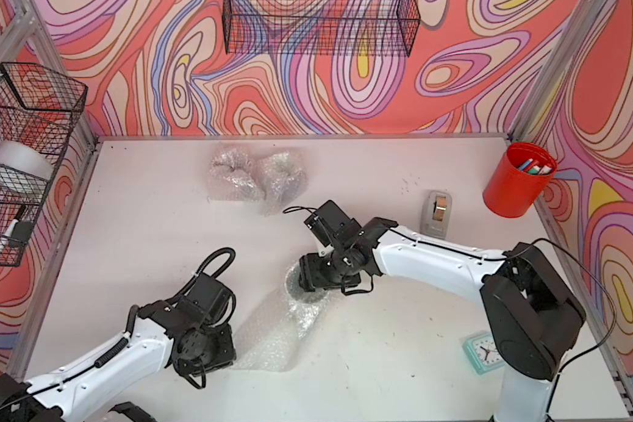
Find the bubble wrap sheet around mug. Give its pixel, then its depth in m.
(235, 174), 1.013 m
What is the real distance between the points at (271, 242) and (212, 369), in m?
0.325
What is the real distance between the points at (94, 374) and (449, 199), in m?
0.826
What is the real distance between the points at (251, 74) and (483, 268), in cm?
76.4
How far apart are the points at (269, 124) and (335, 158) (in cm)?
20.8
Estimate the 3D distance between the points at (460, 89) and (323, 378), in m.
0.792
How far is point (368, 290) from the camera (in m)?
0.745
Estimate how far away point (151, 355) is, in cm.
55.8
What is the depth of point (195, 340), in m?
0.642
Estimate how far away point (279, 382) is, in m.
0.828
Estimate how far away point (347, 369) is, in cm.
84.4
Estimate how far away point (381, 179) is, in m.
1.140
